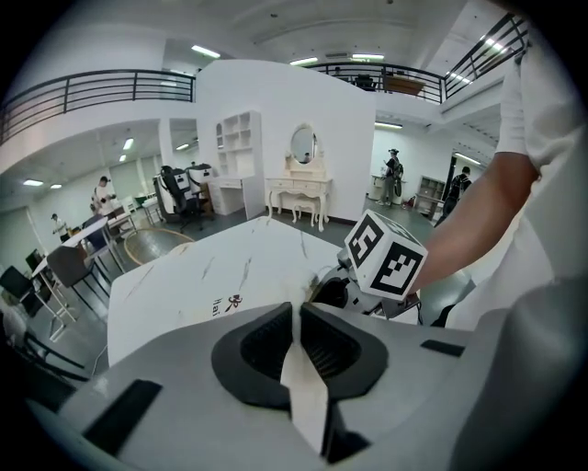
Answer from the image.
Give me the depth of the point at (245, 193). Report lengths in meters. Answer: 2.31
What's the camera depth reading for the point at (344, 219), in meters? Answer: 2.41
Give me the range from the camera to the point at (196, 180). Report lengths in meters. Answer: 2.68
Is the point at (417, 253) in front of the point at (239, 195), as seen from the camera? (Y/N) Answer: Y.
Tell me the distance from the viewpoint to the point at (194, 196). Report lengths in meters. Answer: 2.40
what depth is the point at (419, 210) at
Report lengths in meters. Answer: 3.60
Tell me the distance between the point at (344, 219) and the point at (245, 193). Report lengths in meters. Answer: 1.83
